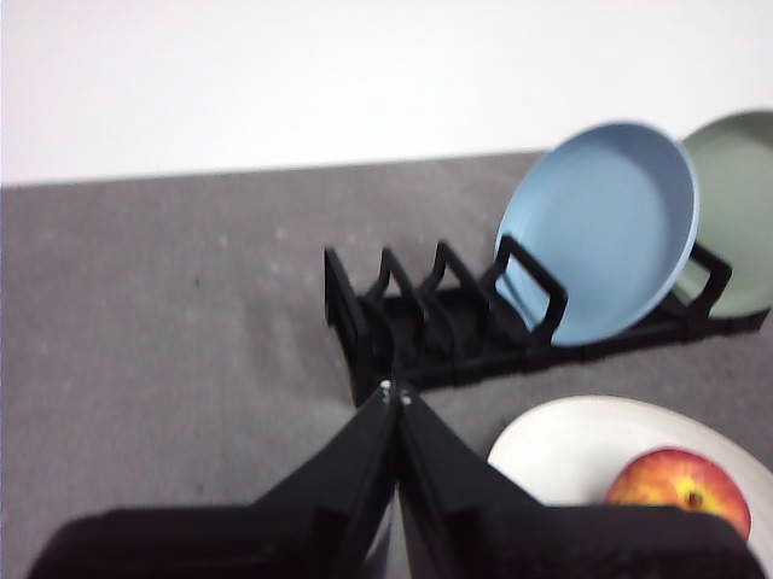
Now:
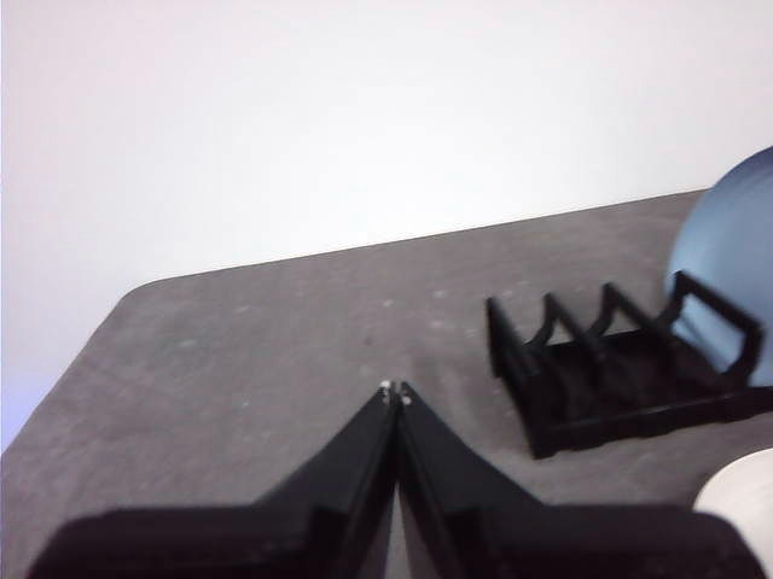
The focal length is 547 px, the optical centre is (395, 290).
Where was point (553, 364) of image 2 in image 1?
[385, 316]
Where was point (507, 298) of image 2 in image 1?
[350, 245]
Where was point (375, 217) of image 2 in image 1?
[216, 143]
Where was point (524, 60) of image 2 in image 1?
out of view
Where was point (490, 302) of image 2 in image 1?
[328, 253]
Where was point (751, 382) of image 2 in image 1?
[553, 341]
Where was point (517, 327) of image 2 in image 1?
[352, 279]
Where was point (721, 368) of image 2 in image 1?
[531, 326]
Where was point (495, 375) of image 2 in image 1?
[328, 325]
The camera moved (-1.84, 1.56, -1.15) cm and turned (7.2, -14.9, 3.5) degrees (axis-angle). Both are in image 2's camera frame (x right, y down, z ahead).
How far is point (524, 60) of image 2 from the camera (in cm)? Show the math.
In image 1: out of view, so can't triangulate
Estimated depth ≈ 73.6 cm
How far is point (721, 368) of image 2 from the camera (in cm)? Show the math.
In image 1: (531, 326)
Lens distortion: small
Without the rotation = (531, 326) rotated by (-7.2, 14.9, -3.5) degrees = (705, 390)
Parallax in y = 390 − 368 = 22 px
Pixels from centre = 390 − 290 = 100 px
Depth = (focal length × move down − pixels from centre × move ahead) / parallax = (547 × 1.56 − 100 × (-1.15)) / 22 = (853.32 − (-115)) / 22 = 968.32 / 22 = 44.0 cm
